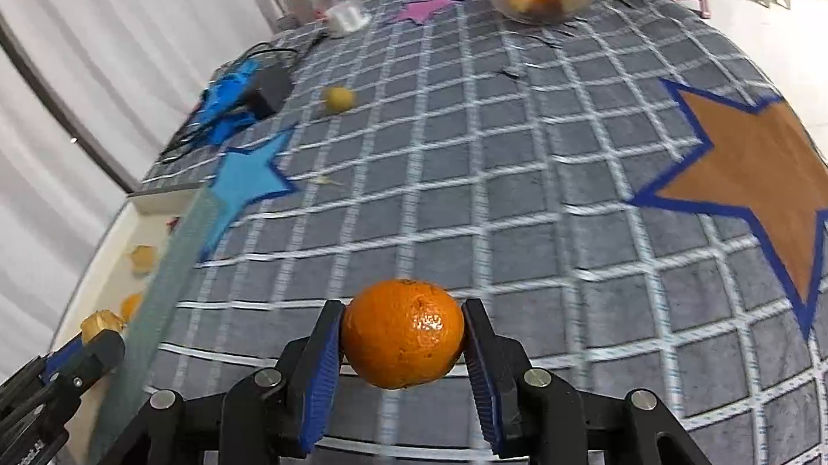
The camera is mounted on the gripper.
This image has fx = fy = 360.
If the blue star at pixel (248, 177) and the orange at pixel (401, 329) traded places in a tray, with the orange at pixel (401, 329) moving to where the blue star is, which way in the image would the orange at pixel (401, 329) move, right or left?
left
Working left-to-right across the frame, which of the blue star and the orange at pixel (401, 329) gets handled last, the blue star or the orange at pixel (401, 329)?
the orange
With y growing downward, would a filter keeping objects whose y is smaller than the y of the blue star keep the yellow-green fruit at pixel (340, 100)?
yes
